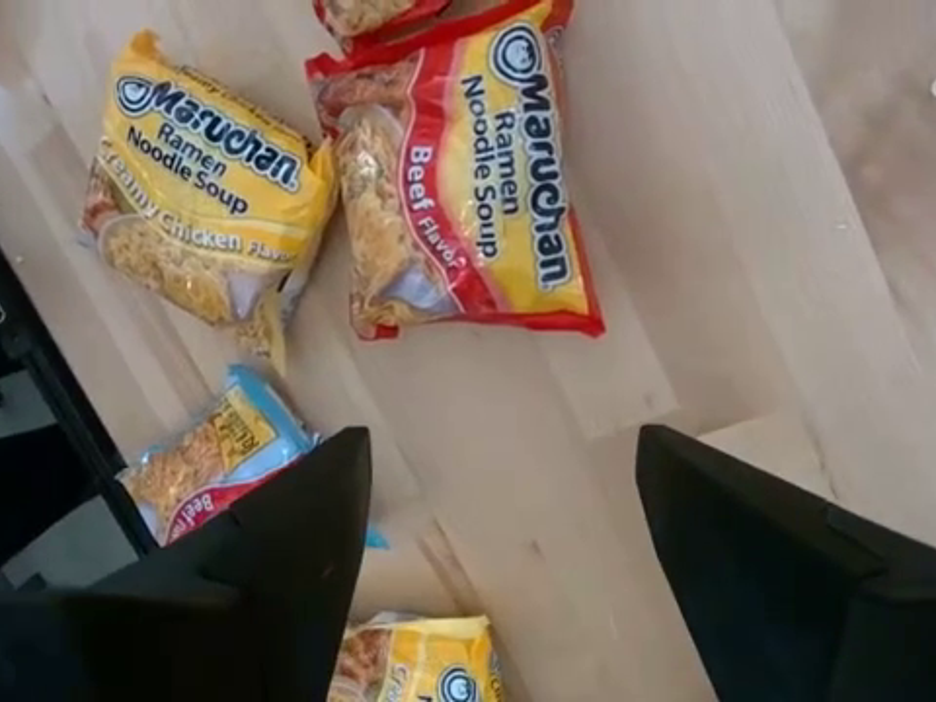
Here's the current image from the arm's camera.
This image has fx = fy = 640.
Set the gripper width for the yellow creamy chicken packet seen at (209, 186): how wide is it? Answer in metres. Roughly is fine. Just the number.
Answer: 0.12
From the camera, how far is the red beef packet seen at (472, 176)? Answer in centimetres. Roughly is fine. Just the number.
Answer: 24
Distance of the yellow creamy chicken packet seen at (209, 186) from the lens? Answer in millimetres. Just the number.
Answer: 281
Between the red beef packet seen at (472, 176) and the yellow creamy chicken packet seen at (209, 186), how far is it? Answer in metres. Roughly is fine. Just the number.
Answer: 0.12
